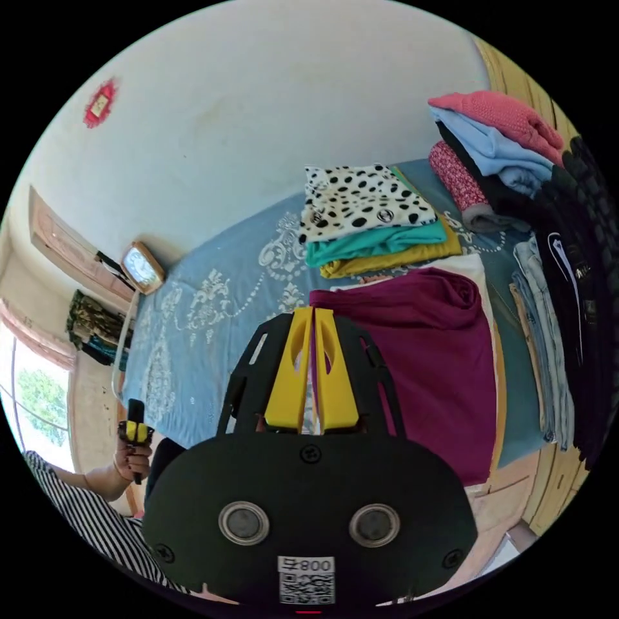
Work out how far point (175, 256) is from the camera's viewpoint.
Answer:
around 0.979 m
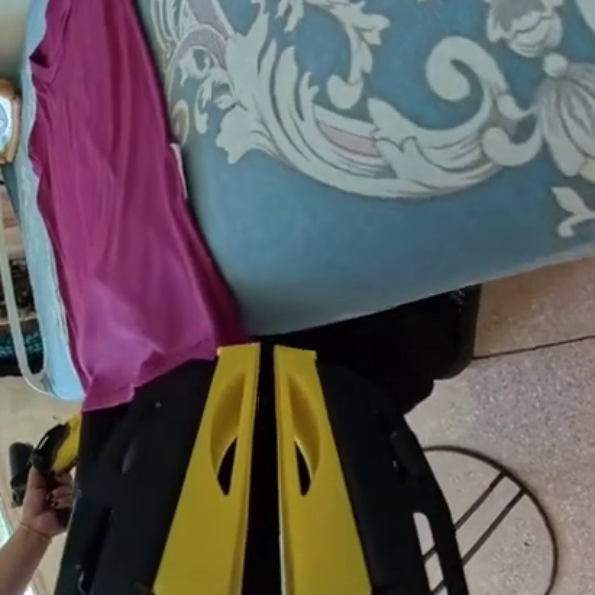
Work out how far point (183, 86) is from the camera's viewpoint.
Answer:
around 0.228 m
